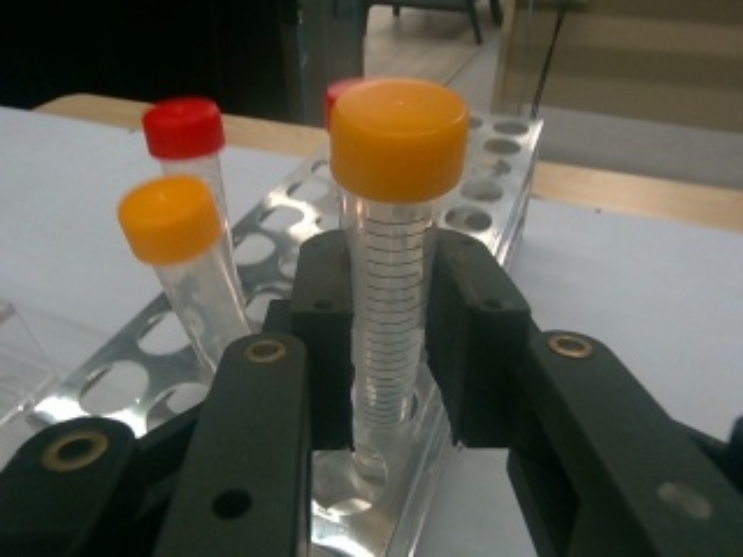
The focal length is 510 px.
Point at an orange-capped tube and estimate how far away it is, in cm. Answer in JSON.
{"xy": [166, 212], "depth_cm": 10.8}
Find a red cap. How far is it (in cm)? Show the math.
Location: (184, 124)
Endpoints: (147, 135), (220, 120)
Size in the image = √((220 − 147)² + (135 − 120)²) = 75 px
Real size ≈ 2.0 cm
Depth = focal length × real size ÷ size in the image = 510 × 2.0 ÷ 75 = 13.6 cm
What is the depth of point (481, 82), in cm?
263.3
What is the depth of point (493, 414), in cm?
7.9
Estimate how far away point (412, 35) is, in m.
3.38
